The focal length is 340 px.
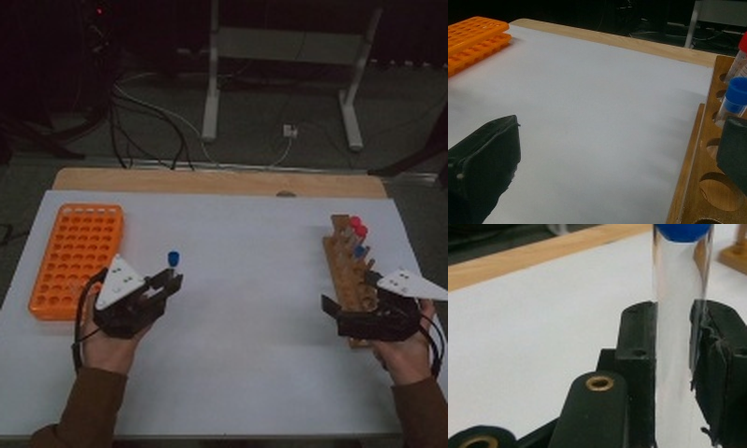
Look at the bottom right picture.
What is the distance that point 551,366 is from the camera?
0.295m

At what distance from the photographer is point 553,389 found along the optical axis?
277 mm

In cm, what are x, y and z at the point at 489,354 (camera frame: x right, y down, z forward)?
(-9.3, 1.5, 31.1)

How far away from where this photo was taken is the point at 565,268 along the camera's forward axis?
0.421 metres

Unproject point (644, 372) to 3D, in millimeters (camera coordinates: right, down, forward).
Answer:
(11, 8, 77)

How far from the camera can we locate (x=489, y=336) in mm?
328

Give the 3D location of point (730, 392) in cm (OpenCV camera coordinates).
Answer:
(3.0, 1.3, 7.3)

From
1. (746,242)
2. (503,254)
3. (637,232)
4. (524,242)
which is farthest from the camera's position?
(524,242)

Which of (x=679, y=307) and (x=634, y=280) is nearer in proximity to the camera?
(x=679, y=307)

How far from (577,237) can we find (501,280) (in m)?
0.179

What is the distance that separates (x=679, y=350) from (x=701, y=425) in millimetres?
184

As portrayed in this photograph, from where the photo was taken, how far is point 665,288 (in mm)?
72

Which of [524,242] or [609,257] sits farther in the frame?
[524,242]

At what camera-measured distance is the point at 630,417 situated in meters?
0.083

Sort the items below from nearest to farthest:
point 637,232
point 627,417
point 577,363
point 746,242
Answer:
point 627,417
point 577,363
point 746,242
point 637,232

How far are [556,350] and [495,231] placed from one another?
185.2 centimetres

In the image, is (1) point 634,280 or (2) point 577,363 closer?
(2) point 577,363

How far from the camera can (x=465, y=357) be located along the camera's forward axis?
1.012 ft

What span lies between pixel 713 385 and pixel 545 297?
1.020ft

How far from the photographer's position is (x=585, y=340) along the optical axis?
1.051ft

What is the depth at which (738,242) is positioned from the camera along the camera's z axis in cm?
40.3

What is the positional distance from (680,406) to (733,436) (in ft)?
0.051
